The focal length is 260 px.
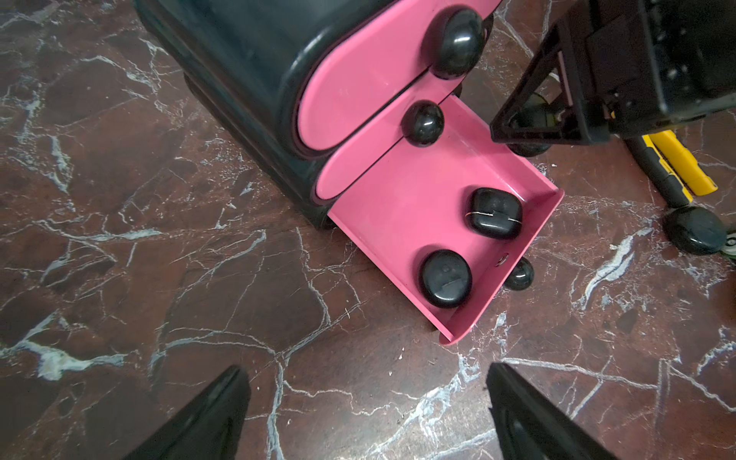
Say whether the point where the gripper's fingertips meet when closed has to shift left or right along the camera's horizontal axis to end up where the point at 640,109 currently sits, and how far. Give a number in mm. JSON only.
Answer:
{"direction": "right", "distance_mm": 121}

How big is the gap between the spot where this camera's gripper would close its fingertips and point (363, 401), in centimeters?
15.1

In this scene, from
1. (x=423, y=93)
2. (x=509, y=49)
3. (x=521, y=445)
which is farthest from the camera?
(x=509, y=49)

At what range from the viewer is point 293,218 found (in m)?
0.26

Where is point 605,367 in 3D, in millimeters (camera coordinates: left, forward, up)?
(-221, 238, -121)

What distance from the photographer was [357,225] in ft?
0.82

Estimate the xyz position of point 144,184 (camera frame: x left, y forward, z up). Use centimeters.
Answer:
(22.6, 26.1, 4.2)

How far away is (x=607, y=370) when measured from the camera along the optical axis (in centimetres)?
23.8

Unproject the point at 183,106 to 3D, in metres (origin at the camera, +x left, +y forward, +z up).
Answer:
(0.207, 0.289, 0.128)

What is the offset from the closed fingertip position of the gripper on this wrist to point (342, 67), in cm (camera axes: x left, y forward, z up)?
(1.0, 0.7, 11.0)

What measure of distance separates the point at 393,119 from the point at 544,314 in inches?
8.85

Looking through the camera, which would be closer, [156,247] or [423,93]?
[423,93]

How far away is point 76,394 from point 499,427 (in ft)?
1.02

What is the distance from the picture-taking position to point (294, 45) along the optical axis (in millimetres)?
91

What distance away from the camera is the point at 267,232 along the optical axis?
255 millimetres

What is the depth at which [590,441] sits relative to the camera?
0.197 ft

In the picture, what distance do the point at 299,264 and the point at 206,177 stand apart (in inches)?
5.21

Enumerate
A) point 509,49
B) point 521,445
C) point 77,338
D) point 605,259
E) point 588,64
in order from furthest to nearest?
point 509,49, point 605,259, point 77,338, point 588,64, point 521,445

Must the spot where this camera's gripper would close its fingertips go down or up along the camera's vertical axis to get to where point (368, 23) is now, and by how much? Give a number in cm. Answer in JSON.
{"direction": "up", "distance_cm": 12.5}

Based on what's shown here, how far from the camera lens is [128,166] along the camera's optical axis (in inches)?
10.46

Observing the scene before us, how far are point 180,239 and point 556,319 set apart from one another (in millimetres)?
370

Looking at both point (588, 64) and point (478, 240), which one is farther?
point (478, 240)

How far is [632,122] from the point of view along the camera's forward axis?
11.8cm

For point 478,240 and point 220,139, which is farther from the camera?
point 220,139

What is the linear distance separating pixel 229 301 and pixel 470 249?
232 millimetres

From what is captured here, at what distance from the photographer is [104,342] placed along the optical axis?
22.0 cm

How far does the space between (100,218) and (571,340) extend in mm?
465
